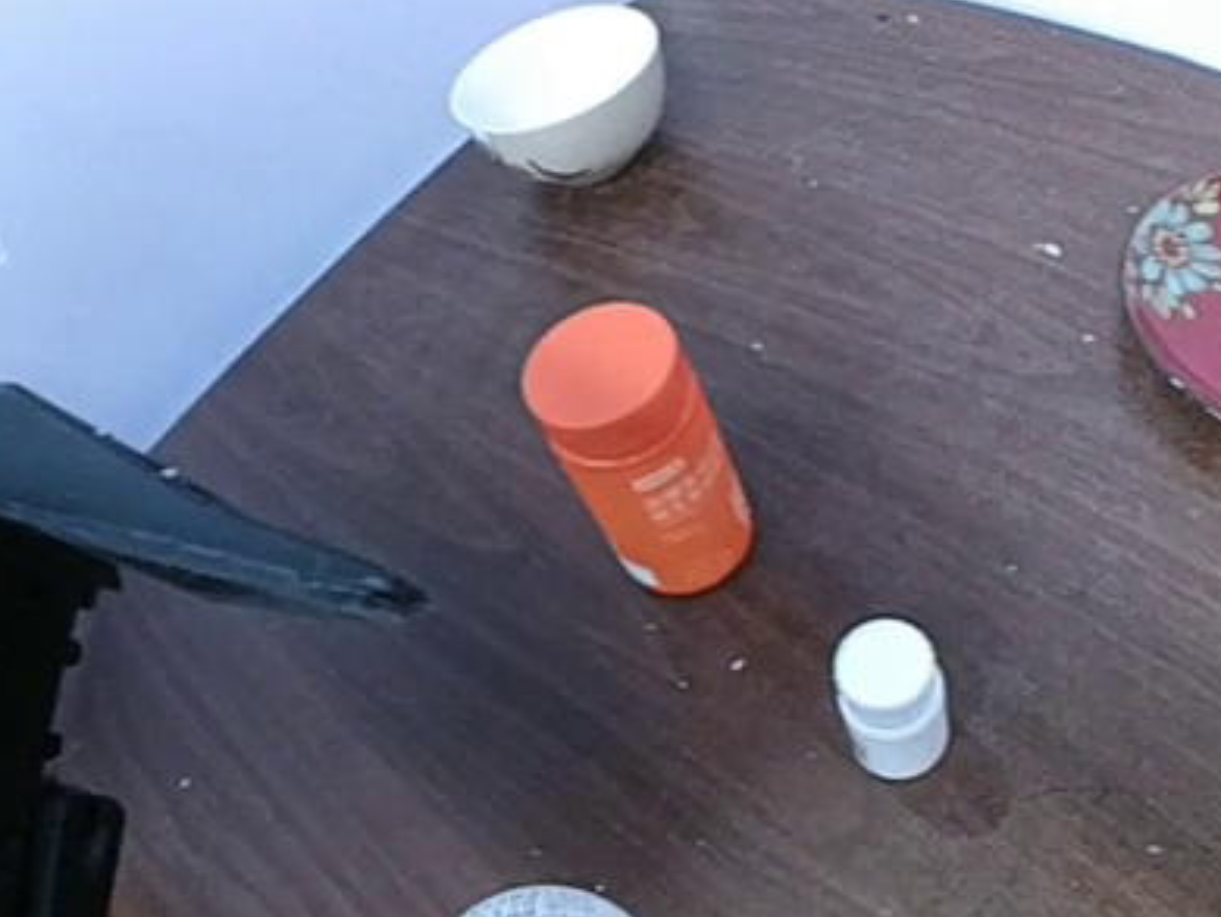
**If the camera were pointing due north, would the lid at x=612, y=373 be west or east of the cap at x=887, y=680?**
west

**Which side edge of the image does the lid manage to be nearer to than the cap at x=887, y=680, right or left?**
left

